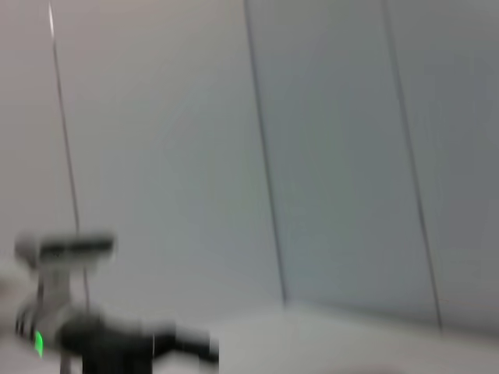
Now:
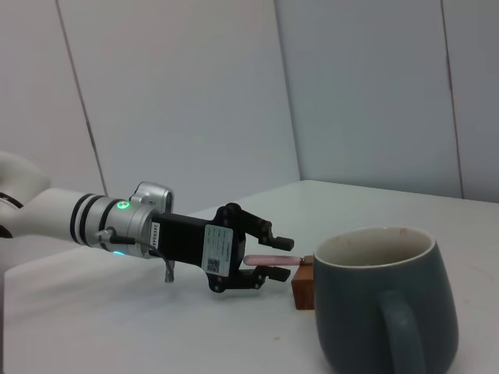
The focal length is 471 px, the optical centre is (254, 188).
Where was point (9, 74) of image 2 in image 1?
[12, 206]
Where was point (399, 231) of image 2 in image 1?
out of view
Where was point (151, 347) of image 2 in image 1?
out of view
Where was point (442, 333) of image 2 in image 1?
out of view
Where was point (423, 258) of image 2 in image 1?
out of view
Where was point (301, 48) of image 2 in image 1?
[286, 191]
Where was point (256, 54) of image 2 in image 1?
[246, 194]
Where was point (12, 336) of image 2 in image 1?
out of view
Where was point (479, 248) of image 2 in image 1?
out of view
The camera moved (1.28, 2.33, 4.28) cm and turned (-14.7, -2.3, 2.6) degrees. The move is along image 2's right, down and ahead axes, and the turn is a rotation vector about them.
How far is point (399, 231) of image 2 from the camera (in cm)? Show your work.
In image 1: out of view, so can't triangulate
Depth by eye ≈ 34.1 cm
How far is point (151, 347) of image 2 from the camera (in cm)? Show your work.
In image 1: out of view, so can't triangulate
Depth by eye ≈ 42.6 cm
